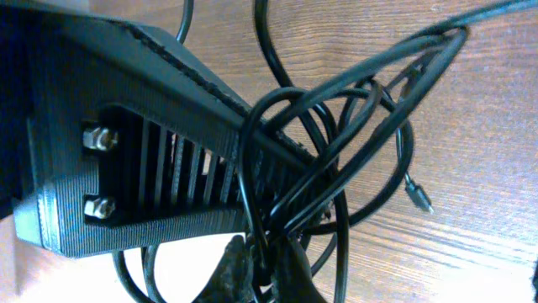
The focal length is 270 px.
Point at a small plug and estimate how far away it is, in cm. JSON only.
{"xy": [417, 194], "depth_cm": 24.8}
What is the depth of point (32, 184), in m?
0.068
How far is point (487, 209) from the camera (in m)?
0.224
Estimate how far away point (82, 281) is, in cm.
55.2
